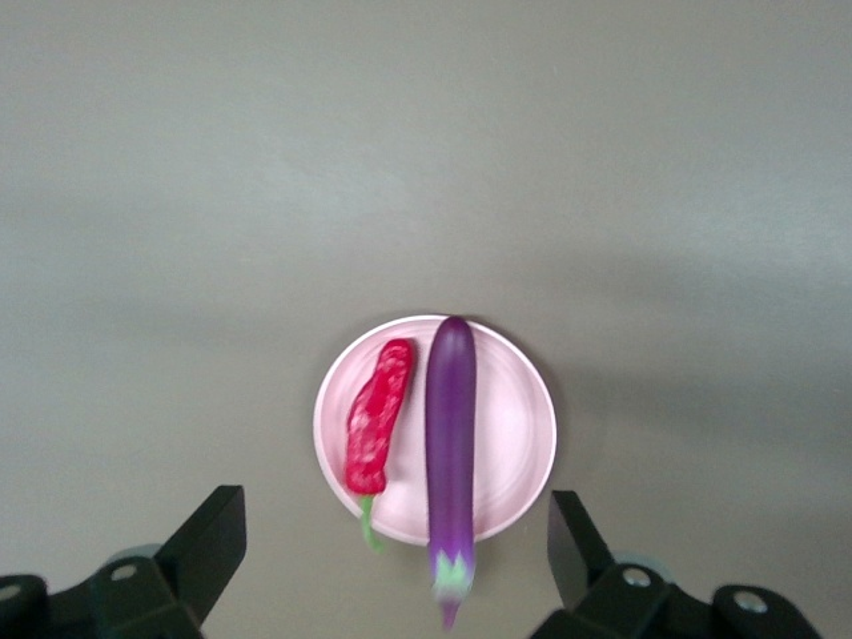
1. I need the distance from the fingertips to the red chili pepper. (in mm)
253
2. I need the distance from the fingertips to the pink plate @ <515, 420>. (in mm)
272
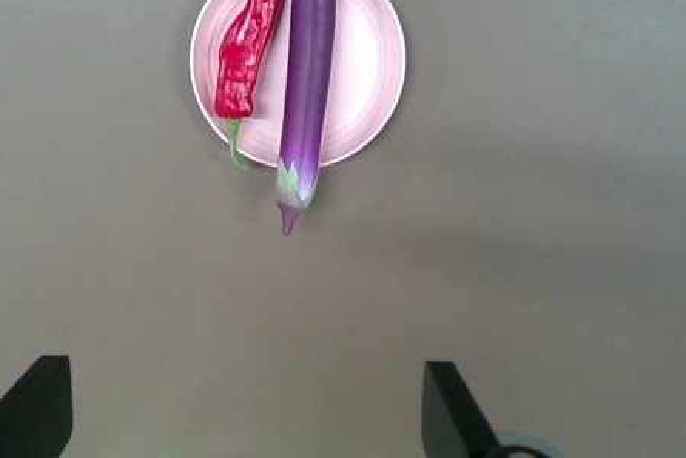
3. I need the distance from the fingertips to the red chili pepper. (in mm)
414
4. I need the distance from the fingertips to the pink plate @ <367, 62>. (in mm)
436
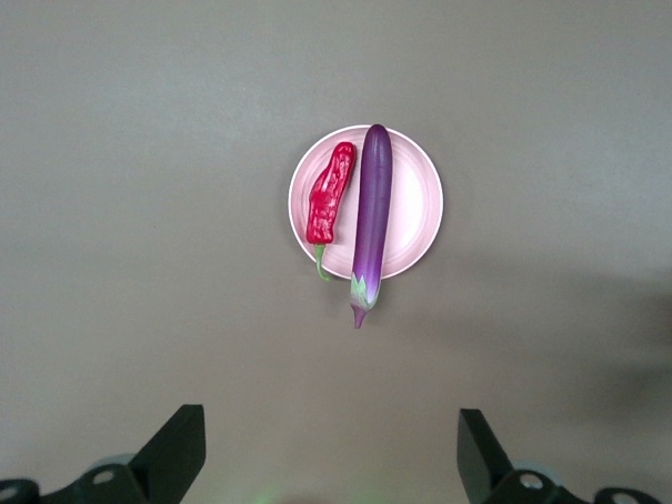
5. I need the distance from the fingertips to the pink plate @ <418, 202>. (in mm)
435
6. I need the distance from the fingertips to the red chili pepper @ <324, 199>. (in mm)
411
